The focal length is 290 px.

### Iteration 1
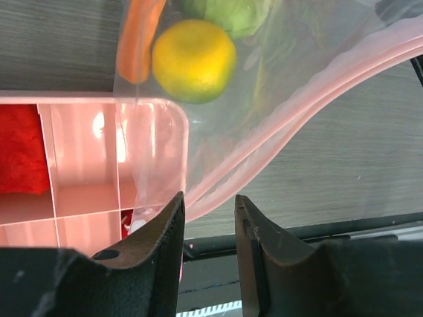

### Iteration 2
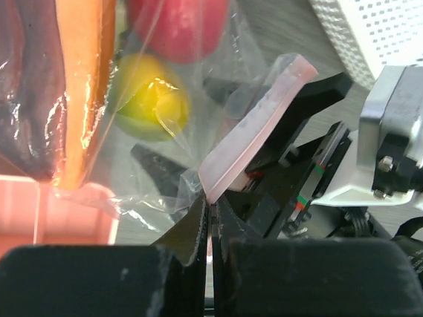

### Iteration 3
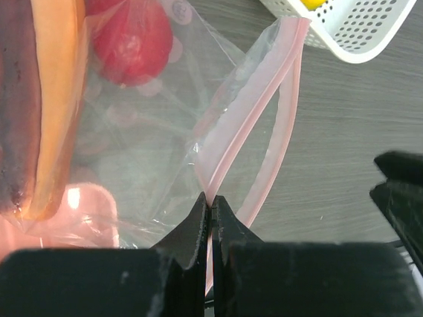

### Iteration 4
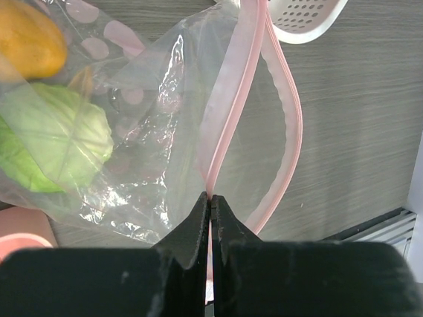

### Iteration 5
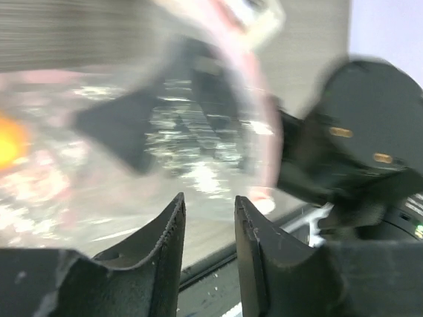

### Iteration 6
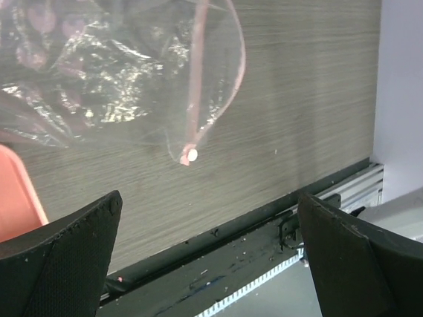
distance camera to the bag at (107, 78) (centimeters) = 35
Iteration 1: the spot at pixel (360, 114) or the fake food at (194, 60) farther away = spot at pixel (360, 114)
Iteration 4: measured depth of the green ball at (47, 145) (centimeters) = 25
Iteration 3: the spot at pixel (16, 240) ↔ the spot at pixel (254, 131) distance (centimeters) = 31
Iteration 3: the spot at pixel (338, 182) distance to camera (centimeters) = 53
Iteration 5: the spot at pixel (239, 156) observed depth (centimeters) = 20
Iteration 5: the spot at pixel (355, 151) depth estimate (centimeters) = 12
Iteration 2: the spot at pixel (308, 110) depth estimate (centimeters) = 21
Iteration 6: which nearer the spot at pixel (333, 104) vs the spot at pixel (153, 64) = spot at pixel (153, 64)
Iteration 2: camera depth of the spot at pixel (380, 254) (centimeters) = 3
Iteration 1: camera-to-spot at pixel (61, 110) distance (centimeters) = 30
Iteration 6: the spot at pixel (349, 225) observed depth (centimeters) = 10
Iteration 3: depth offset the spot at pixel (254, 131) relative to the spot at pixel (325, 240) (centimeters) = -15
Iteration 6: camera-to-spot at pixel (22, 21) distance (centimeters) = 30
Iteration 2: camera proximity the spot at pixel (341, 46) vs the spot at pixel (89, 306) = spot at pixel (89, 306)
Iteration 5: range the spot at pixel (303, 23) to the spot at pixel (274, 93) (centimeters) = 16
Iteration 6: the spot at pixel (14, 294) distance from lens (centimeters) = 7
